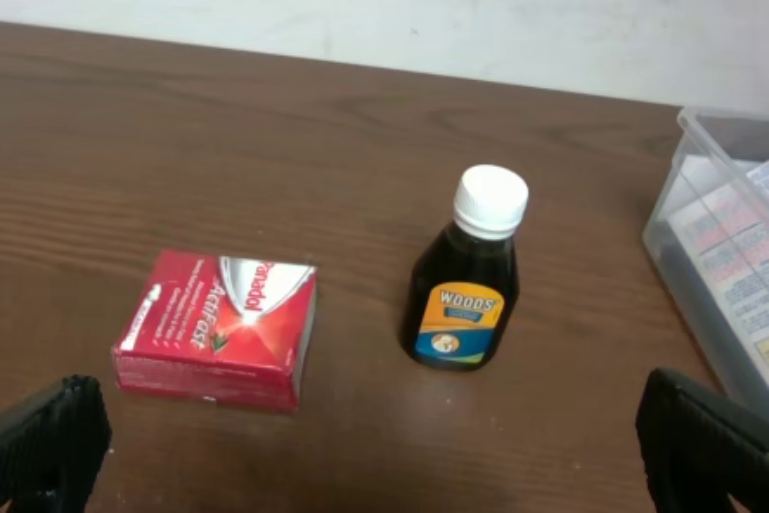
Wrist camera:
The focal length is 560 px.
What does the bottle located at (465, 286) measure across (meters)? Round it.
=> Around 0.04 meters, I'd say.
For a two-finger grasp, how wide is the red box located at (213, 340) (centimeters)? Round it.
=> Around 8 centimeters across.
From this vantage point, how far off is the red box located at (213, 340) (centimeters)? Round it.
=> The red box located at (213, 340) sits about 26 centimeters away.
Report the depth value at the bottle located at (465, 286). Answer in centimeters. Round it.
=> The depth is 26 centimeters.
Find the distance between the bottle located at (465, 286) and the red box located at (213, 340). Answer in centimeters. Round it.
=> roughly 12 centimeters
